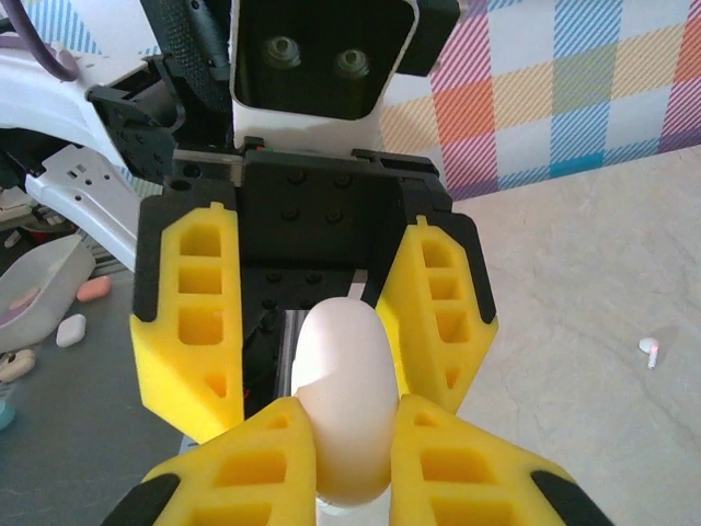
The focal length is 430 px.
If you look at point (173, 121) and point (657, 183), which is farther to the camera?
point (657, 183)

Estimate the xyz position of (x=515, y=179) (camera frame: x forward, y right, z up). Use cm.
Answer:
(74.3, 29.5, 14.8)

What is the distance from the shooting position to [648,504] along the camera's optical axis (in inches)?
13.54

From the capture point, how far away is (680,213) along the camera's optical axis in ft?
1.81

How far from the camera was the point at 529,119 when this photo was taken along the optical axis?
67.2 cm

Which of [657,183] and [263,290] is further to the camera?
[657,183]

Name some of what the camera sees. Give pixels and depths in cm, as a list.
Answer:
- table (570, 285): 51.8 cm

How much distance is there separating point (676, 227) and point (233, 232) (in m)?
0.61

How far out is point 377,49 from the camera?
106 mm

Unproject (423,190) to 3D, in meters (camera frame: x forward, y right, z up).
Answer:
(0.151, 0.027, 0.026)

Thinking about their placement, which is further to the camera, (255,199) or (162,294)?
(255,199)

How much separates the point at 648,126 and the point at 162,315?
82.3cm

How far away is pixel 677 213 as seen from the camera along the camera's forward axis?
1.814 ft

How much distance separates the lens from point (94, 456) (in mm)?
530

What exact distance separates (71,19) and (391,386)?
27.62 inches

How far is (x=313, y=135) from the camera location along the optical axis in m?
0.15

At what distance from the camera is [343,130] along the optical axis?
0.15 m

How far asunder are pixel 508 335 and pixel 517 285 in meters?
0.08
